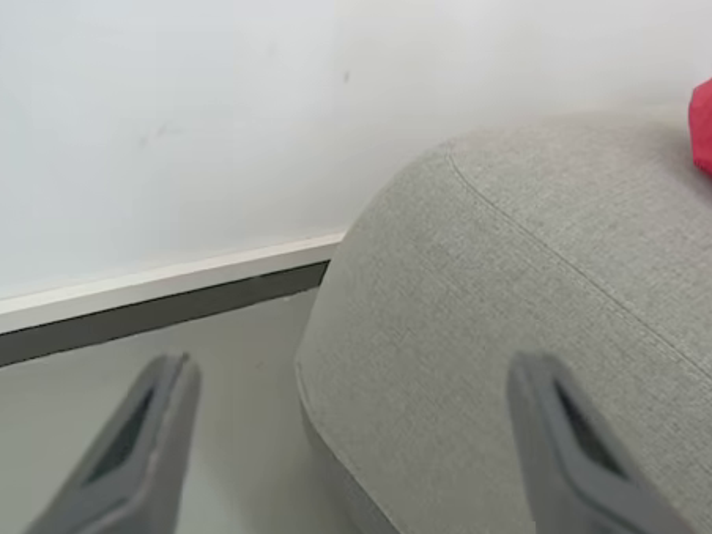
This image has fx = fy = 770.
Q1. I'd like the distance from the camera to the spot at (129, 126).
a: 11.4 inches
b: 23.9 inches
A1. b

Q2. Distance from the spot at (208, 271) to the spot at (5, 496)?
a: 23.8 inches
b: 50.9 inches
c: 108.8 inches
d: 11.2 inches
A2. d

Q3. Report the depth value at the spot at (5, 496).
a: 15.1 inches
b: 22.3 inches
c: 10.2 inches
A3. b

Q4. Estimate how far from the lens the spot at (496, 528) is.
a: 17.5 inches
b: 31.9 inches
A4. a

